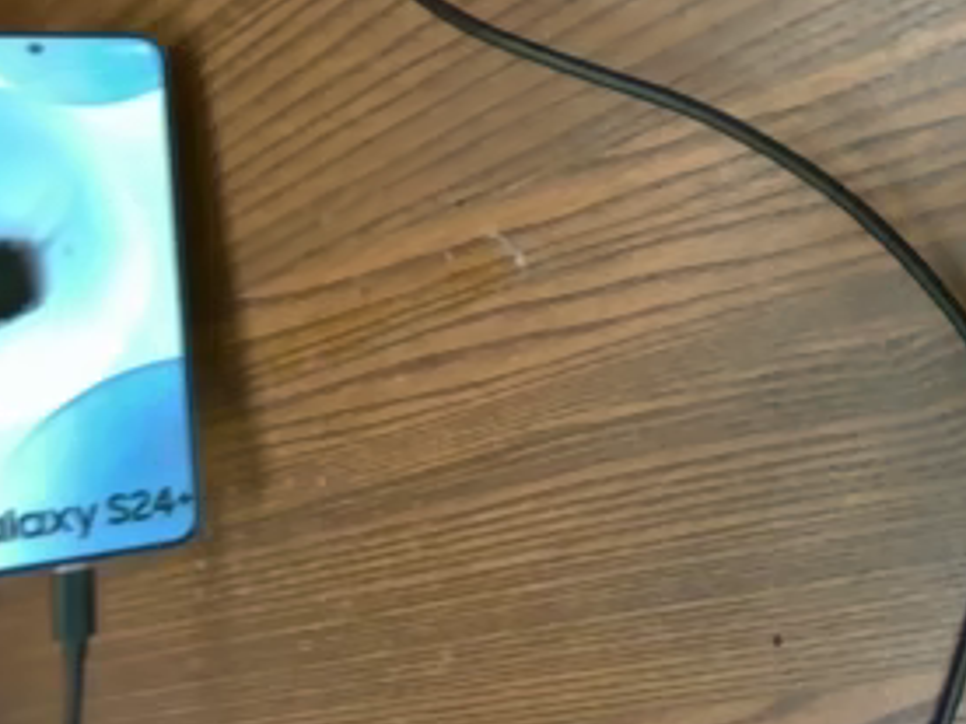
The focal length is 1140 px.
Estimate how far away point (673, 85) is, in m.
0.311
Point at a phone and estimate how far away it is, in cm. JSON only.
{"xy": [33, 113], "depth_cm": 33.5}
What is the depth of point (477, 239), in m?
0.341
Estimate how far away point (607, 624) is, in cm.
34.3
